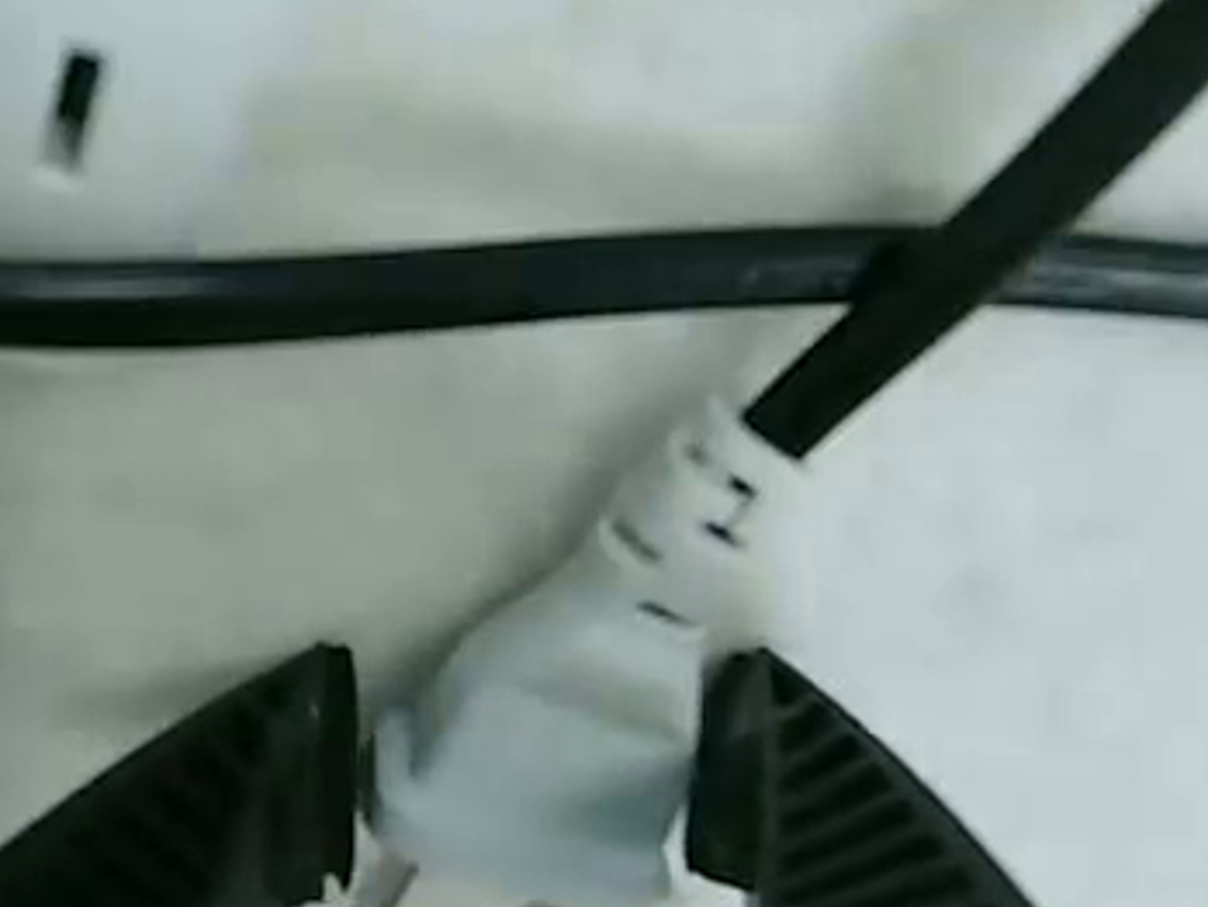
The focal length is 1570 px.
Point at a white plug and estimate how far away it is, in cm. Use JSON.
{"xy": [538, 763], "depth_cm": 11.7}
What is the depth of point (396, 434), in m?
0.110
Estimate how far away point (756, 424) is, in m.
0.105
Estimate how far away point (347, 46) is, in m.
0.095
